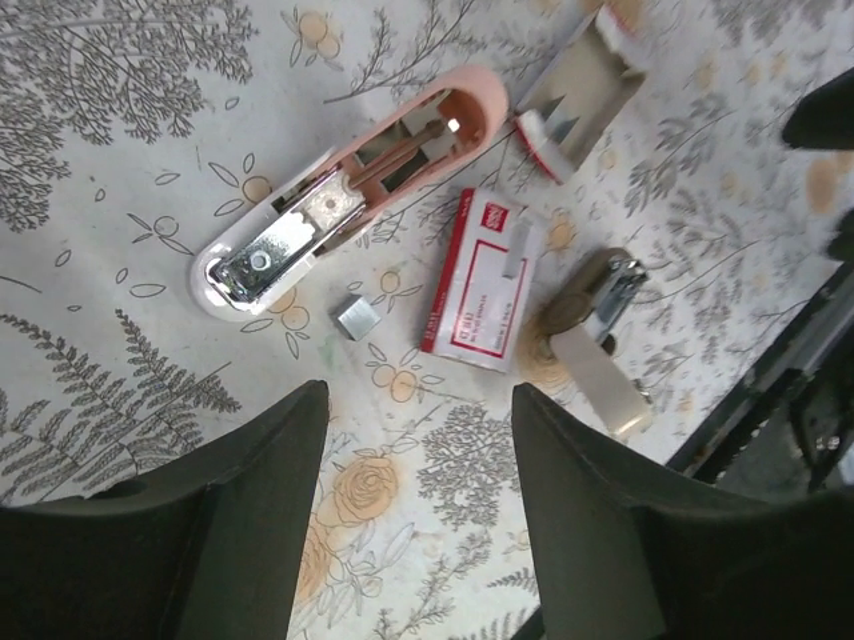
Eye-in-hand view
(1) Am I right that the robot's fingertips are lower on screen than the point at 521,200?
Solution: Yes
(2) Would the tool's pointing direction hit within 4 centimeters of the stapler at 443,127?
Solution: No
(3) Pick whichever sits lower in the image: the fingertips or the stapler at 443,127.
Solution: The fingertips
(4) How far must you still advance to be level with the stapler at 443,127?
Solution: 5.0 centimeters
